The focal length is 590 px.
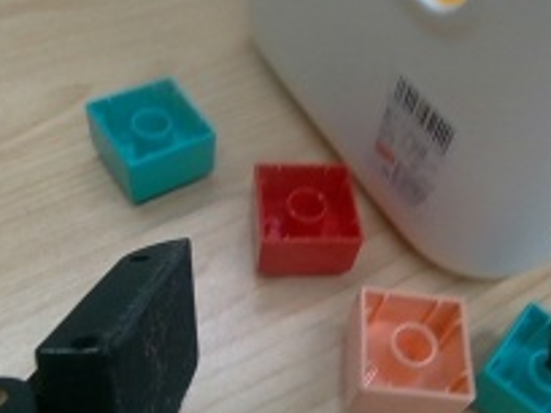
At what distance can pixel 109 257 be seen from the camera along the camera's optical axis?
0.628 feet

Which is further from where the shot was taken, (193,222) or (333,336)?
(193,222)

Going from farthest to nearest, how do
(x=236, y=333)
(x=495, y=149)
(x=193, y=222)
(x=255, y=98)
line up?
(x=255, y=98), (x=193, y=222), (x=236, y=333), (x=495, y=149)

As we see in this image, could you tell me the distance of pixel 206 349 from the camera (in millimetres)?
176

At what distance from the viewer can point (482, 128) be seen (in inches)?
5.74

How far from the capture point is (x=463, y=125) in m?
0.151

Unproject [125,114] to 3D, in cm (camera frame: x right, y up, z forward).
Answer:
(-5.1, 3.1, 20.8)

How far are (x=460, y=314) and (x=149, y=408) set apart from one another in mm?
113

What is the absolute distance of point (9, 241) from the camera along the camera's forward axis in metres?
0.191

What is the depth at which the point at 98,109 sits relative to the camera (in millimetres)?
203

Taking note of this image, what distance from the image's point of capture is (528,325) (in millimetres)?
173

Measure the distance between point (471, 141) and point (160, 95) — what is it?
0.111 meters

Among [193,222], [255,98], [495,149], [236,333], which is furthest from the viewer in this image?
[255,98]

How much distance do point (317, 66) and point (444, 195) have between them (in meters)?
0.068

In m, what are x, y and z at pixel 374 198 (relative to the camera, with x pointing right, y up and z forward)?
(0.035, 0.003, 0.207)

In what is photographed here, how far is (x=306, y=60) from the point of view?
0.212 m

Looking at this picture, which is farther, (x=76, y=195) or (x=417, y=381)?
(x=76, y=195)

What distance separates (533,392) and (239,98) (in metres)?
0.156

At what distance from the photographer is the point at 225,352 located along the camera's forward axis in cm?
17.6

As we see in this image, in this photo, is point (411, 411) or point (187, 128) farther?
point (187, 128)

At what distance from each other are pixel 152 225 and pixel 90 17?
0.113 m

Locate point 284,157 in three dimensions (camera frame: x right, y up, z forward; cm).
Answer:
(0.4, 1.8, 22.7)

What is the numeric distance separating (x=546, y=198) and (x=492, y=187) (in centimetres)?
1.5
